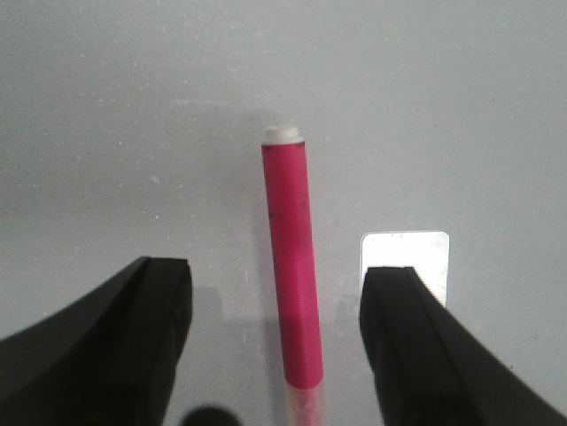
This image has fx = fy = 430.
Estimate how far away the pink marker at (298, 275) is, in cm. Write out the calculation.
True size ≈ 1.4 cm
Edges: (275, 278), (314, 274)
Apparent size = √((314 - 275)² + (278 - 274)²) = 39 px
Distance = focal length · true size / apparent size = 430 · 1.4 / 39 = 15.4 cm
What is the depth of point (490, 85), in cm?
17.1
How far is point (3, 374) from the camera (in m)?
0.066
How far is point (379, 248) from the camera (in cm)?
17.5
